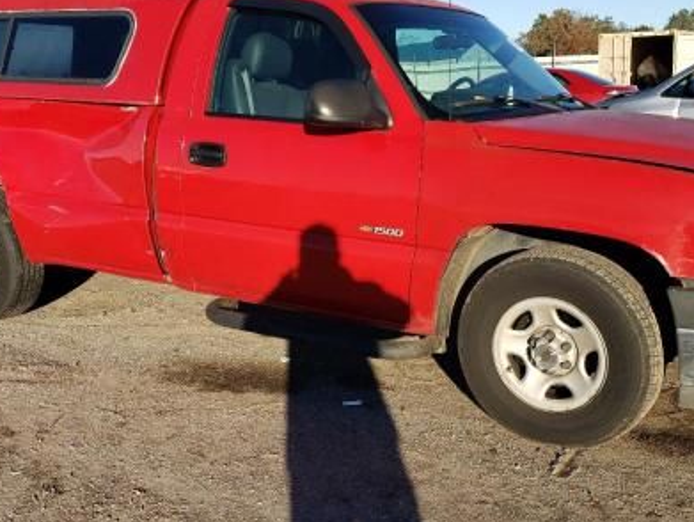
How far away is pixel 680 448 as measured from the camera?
374 cm

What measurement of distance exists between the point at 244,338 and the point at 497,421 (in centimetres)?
192

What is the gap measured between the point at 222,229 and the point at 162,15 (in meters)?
1.24

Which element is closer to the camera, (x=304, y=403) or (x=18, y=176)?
(x=304, y=403)

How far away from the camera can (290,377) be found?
464 centimetres

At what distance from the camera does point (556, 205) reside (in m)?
3.52

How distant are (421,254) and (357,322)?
1.77ft

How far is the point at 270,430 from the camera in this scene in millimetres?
3977

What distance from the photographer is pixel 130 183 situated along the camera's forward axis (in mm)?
4668

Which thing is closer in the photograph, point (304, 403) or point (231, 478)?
point (231, 478)

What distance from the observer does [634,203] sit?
3.36m

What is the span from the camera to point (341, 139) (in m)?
3.99

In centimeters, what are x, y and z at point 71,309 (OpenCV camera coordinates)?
(-183, 32, 597)

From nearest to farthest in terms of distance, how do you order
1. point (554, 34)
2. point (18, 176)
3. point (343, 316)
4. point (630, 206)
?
point (630, 206)
point (343, 316)
point (18, 176)
point (554, 34)

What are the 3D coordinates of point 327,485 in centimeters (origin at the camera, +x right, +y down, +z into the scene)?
(-7, 87, 345)

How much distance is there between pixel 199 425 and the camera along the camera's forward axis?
4.05m

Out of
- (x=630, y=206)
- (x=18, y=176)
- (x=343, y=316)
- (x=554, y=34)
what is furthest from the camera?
(x=554, y=34)

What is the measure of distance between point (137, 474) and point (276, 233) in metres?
1.28

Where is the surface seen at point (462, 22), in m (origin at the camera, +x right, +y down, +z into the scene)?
(0.62, -1.29, 4.78)

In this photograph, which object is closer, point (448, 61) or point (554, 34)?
point (448, 61)

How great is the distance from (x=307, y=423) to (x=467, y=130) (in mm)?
1489

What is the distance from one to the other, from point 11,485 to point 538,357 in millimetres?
2172

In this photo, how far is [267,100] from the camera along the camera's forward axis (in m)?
4.32
